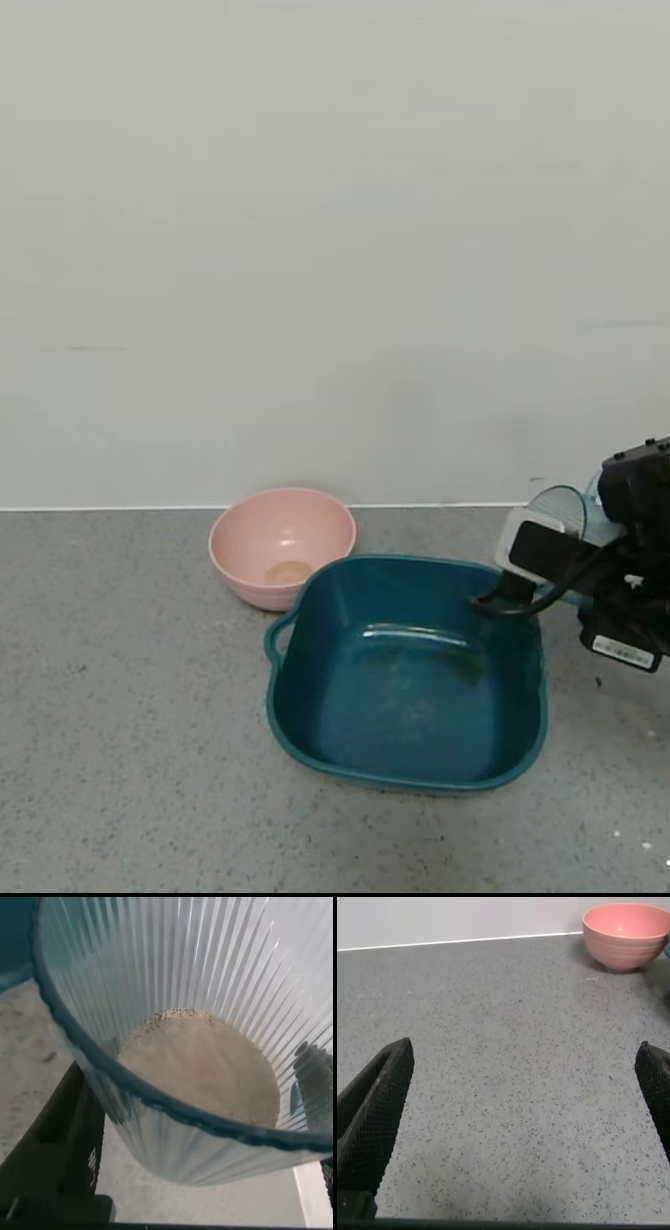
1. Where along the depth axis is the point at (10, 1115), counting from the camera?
Looks like 199 millimetres.
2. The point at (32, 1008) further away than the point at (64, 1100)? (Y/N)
Y
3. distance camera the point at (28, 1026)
The camera is 197 millimetres from the point at (28, 1026).
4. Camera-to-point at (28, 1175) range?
Roughly 69 millimetres from the viewpoint.
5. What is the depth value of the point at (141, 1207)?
I'd say 314 millimetres.
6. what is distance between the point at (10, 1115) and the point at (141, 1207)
I'd say 180 millimetres.
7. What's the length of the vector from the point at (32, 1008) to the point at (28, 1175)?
151 millimetres or so.
